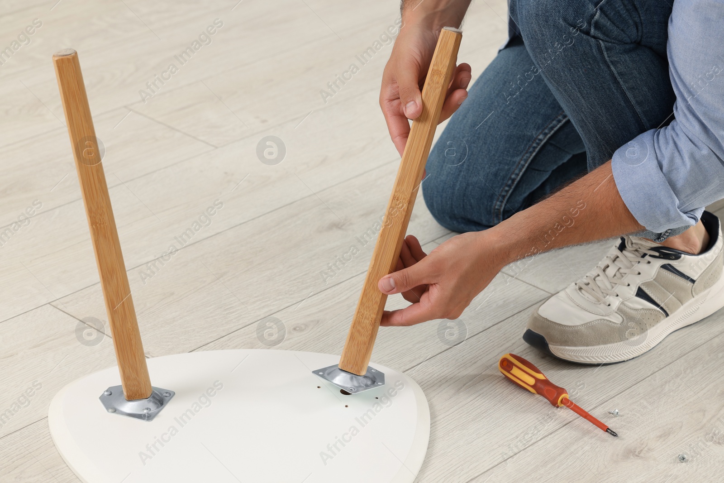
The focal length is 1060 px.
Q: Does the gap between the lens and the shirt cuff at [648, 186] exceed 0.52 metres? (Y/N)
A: Y
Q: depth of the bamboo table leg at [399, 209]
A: 1.19 metres
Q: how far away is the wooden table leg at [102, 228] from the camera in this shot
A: 1.11 metres
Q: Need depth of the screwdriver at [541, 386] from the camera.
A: 1.26 metres
